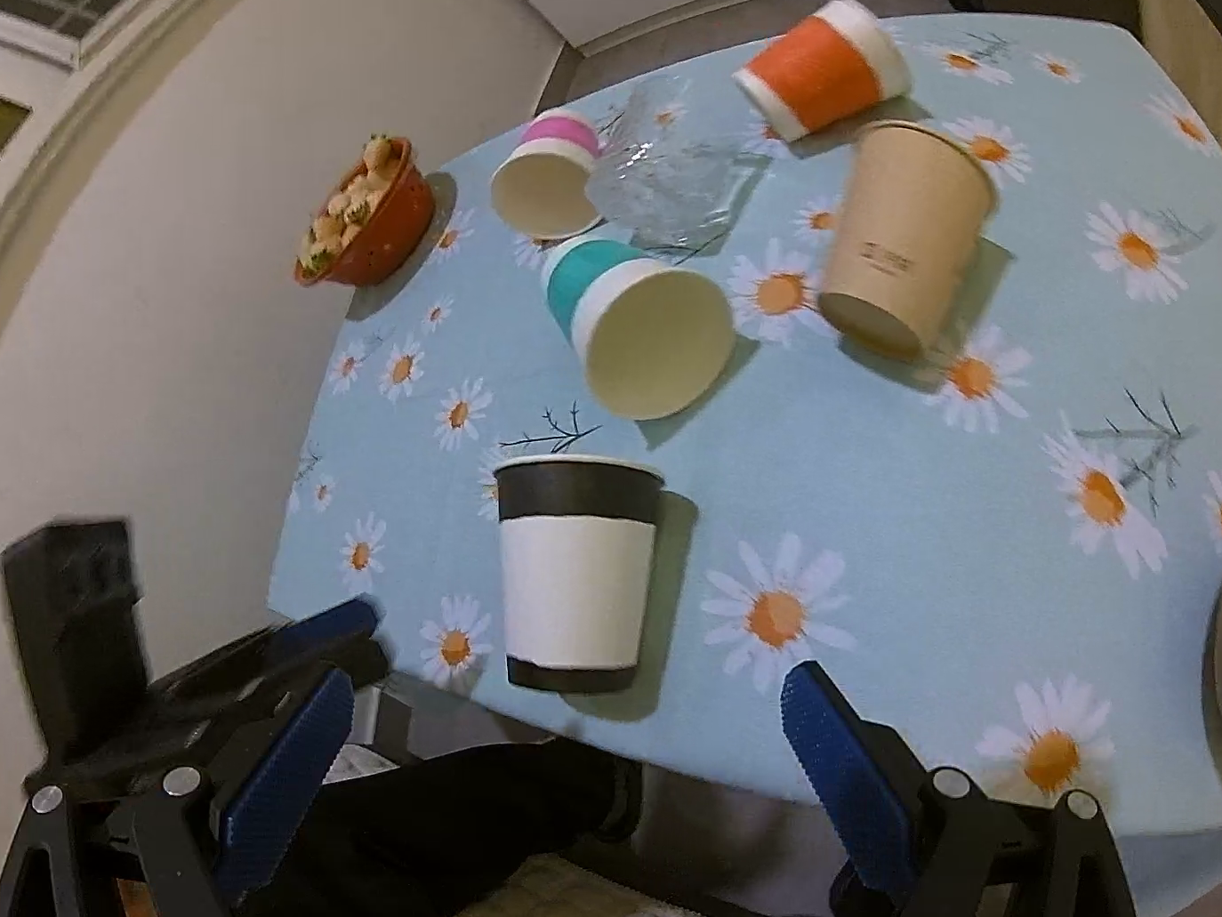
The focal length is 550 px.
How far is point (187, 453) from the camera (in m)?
0.625
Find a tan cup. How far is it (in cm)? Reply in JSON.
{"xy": [921, 197], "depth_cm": 14.5}
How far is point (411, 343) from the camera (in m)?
0.434
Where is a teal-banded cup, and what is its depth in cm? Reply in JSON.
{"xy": [649, 333], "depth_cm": 22.0}
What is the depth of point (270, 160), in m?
0.651
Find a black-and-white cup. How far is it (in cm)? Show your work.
Pixel: (575, 518)
Opposite edges: (579, 455), (579, 693)
Size in pixels = 693 - 455 = 238 px
Real size ≈ 9.3 cm
Distance from the camera = focal length · real size / size in pixels = 550 · 9.3 / 238 = 21.5 cm
